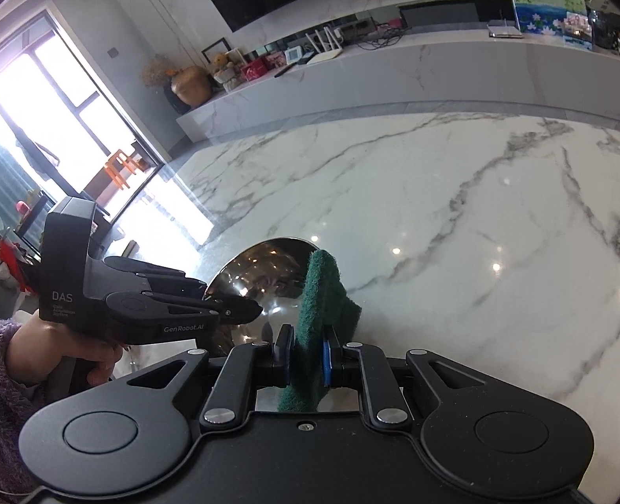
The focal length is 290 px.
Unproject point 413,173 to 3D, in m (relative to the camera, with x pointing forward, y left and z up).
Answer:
(0.350, -0.132, 0.100)

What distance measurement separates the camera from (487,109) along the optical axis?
3.381 feet

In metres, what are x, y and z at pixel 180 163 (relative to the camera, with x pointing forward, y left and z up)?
(2.329, 1.136, 0.782)

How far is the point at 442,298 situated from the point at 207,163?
66.2cm

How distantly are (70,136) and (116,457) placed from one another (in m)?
4.047

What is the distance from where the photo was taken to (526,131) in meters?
0.307

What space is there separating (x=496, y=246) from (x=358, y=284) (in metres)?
0.143

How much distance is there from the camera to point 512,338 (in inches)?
7.29

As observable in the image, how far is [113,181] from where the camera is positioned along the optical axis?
2.942 meters

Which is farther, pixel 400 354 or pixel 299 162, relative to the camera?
pixel 299 162

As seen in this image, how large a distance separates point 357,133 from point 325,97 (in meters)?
1.262

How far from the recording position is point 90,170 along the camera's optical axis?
2.786 meters

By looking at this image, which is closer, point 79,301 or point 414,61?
point 79,301

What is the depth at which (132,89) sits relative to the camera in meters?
2.028

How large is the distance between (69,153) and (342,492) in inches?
156.95

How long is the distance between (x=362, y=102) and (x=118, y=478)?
168.0 cm

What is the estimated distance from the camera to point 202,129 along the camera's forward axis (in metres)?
2.325

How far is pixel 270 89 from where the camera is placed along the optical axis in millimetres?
1647

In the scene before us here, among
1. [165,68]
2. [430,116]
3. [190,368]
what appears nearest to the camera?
[190,368]

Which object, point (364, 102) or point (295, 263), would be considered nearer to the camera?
point (295, 263)

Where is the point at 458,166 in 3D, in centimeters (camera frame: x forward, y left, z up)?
(32.4, -18.5, 10.7)

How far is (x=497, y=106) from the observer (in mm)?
1017

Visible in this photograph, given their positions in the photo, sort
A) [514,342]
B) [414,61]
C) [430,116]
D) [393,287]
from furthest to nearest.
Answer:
[414,61] > [430,116] > [393,287] > [514,342]
